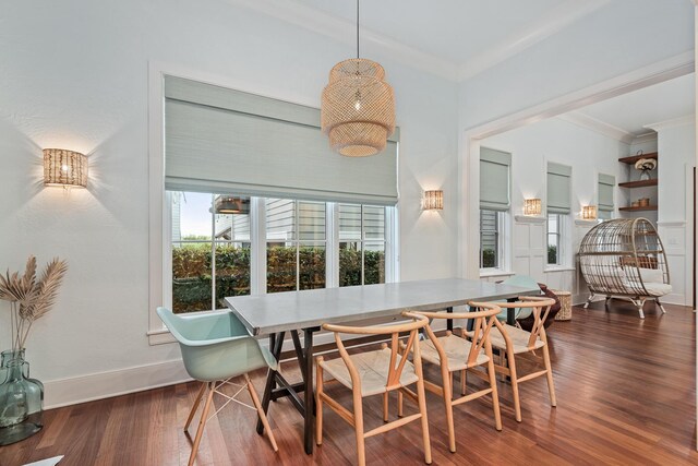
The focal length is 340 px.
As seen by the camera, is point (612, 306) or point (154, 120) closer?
point (154, 120)

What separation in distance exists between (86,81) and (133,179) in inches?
29.5

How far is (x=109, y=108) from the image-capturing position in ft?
8.35

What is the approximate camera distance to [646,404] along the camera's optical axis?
7.63 ft

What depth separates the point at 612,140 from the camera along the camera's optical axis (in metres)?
6.79

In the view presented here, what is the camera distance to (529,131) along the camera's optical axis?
536 cm

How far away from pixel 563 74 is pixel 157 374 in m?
4.48

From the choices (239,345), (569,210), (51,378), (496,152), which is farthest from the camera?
(569,210)

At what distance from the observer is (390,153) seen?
3887mm

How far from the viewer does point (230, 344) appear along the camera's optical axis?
1.68 m

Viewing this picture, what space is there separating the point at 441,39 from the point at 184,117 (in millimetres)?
2795

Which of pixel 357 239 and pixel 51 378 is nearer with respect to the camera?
pixel 51 378

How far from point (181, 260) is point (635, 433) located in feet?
11.1

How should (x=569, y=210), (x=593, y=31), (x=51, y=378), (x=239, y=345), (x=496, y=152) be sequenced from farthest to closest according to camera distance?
(x=569, y=210)
(x=496, y=152)
(x=593, y=31)
(x=51, y=378)
(x=239, y=345)

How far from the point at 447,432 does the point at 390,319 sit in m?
1.85

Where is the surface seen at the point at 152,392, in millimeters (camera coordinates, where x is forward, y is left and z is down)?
(2584, 1497, 1210)

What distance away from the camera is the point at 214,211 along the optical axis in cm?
309

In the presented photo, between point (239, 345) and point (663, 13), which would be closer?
point (239, 345)

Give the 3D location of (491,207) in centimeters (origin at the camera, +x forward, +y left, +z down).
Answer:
(490, -205, -36)

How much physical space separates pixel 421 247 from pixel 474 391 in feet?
6.21

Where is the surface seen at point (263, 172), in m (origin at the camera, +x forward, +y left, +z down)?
(3.11, 0.78, -0.55)

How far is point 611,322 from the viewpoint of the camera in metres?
4.64

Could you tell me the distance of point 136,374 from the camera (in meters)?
2.60
